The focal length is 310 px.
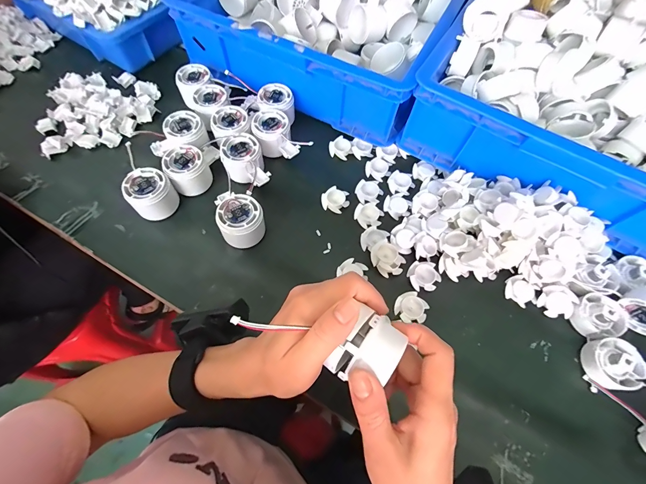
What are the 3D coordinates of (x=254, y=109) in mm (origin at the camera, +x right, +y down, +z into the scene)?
(-111, -216, 501)

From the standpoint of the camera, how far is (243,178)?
45.7 cm

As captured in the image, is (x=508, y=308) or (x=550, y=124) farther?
(x=550, y=124)

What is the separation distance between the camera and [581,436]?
1.199ft

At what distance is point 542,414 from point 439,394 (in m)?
0.283

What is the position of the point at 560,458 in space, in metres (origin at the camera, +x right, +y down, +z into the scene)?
(0.283, 0.258, 0.367)

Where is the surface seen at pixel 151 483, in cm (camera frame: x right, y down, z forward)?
(-11.5, 16.3, 20.7)

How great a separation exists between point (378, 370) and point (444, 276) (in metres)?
0.250

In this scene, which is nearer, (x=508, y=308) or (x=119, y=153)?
(x=508, y=308)

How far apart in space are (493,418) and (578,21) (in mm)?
531

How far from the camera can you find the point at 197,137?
458 millimetres

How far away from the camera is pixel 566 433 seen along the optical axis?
0.369 meters

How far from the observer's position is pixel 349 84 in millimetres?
443

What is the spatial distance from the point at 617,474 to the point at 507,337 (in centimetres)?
18.0

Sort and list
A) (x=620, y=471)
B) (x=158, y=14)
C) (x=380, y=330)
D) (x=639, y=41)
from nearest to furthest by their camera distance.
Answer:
(x=380, y=330) < (x=620, y=471) < (x=639, y=41) < (x=158, y=14)

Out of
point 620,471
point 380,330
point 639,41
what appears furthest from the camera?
point 639,41

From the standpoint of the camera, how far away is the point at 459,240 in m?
0.410

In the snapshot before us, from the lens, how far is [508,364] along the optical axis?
14.63 inches

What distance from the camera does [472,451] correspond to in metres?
0.331

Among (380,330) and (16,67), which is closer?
(380,330)

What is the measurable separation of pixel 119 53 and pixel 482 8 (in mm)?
582

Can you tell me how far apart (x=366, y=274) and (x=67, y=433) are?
1.082 ft

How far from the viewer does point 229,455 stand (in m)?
0.394
